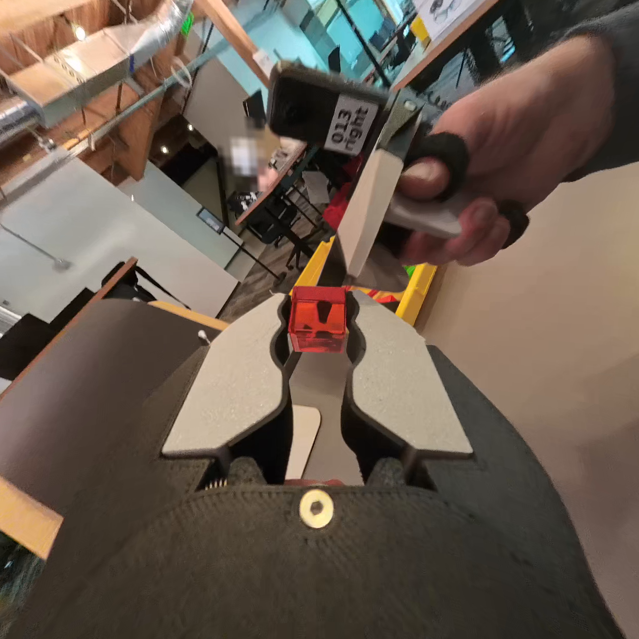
For this image, is the surface at <626, 518> less than 10 centimeters away from the camera?
1. No
2. Yes

1

Relative to the surface at <529, 113>, how far back does the surface at <547, 352> sit?
1. 26 centimeters
2. 13 centimeters

2

Is the surface at <290, 147> further away from the camera than the surface at <160, 243>?
1. Yes
2. No

2

